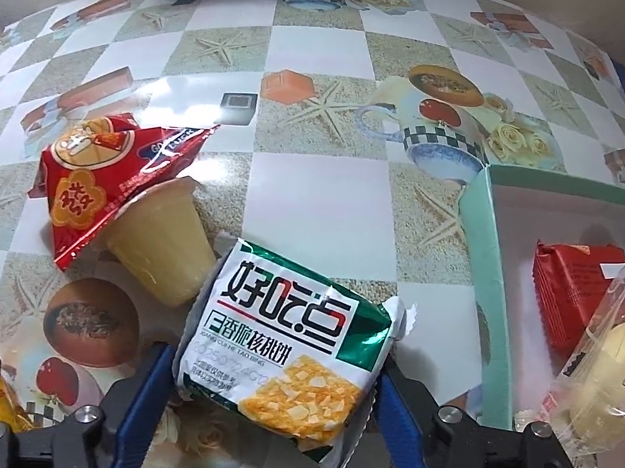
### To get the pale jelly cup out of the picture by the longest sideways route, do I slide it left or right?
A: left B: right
B

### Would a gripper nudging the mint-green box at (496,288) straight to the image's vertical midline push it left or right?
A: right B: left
B

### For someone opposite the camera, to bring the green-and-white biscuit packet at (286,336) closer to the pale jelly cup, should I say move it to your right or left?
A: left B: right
B

